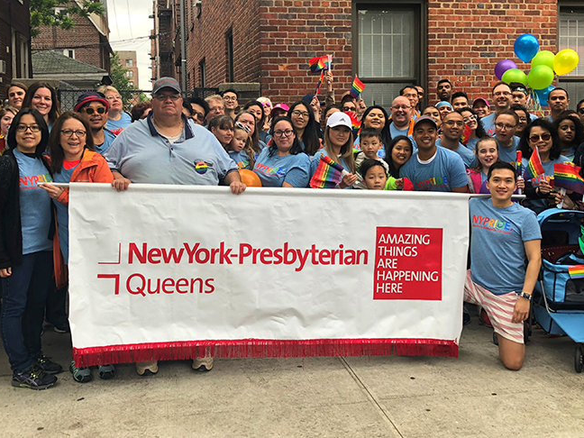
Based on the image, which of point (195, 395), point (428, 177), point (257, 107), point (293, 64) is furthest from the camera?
point (293, 64)

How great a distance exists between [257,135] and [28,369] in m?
3.15

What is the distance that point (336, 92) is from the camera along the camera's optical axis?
8.72 m

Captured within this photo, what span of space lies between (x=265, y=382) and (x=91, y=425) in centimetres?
118

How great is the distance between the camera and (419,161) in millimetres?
5293

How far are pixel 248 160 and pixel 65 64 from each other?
34.9 metres

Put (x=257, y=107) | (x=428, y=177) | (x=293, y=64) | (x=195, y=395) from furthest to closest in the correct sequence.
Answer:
1. (x=293, y=64)
2. (x=257, y=107)
3. (x=428, y=177)
4. (x=195, y=395)

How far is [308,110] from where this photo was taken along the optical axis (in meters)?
5.60

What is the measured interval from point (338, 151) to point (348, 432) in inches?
92.1

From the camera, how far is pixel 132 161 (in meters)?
4.35

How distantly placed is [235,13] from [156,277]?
707cm

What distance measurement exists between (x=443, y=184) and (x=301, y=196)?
1374 mm

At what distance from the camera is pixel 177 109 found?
436 centimetres

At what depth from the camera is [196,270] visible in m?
4.36

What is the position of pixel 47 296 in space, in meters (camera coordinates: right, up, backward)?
(-1.81, -0.57, -4.65)

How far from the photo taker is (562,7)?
9415 mm

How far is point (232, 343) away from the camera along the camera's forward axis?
174 inches

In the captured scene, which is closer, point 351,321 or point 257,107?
point 351,321

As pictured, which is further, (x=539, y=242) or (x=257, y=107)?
(x=257, y=107)

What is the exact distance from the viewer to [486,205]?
477cm

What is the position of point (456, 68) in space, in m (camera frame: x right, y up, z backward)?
(2.30, 2.10, -8.93)

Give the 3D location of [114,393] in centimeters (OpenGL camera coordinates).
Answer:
(-115, -112, -407)

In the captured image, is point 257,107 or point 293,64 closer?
point 257,107
